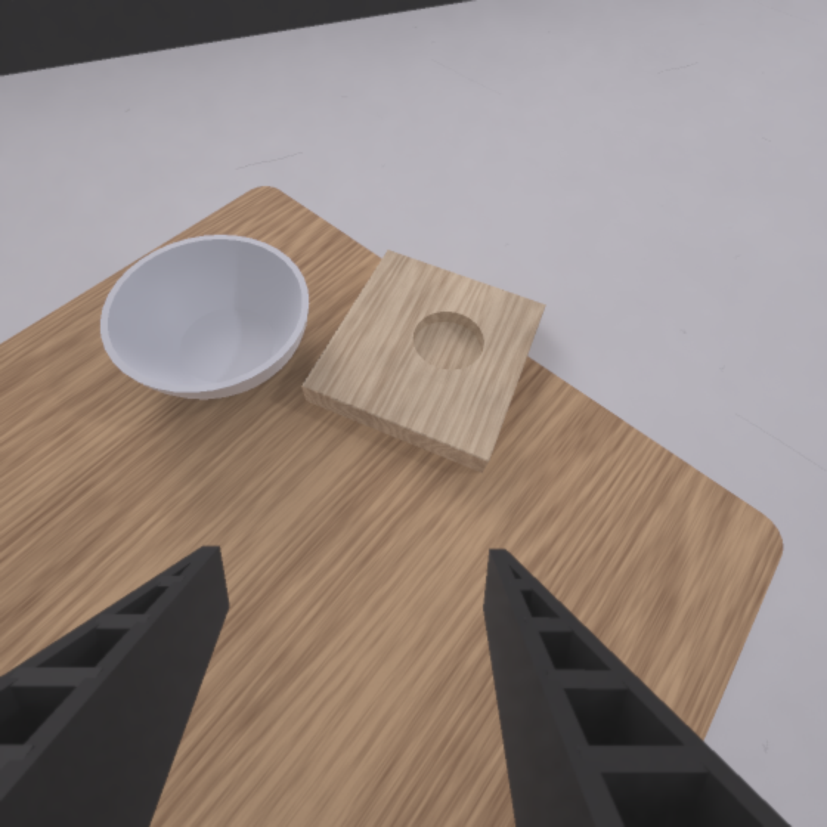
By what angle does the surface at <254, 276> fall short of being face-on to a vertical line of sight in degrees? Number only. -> 57
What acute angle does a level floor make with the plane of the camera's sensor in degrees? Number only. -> 27
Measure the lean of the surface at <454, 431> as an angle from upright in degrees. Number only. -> 90
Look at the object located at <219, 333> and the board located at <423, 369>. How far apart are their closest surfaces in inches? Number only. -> 0.4
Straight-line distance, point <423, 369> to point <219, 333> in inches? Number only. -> 4.2
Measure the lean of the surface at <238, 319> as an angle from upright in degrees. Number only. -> 90
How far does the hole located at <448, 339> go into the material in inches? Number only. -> 0.3
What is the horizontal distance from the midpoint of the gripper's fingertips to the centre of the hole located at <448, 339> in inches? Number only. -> 5.0
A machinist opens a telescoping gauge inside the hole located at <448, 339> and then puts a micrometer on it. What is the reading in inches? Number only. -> 1.4
